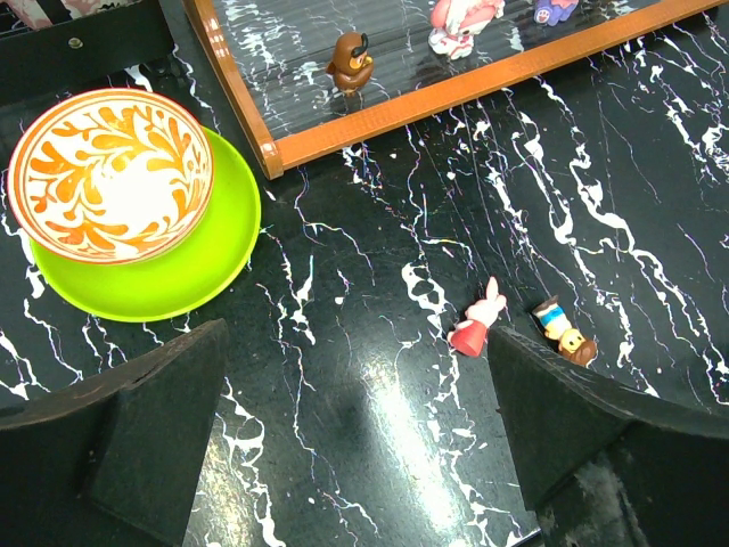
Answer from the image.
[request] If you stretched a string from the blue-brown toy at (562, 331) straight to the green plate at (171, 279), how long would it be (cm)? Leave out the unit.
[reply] 28
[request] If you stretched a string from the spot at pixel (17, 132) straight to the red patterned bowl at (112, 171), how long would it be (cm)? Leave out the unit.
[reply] 9
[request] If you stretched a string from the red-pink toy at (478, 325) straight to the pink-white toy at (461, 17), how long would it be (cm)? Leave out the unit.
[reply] 22
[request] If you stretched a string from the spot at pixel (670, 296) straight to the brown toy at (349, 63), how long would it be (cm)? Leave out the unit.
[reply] 31
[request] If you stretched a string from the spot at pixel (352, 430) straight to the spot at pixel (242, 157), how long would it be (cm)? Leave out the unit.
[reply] 21
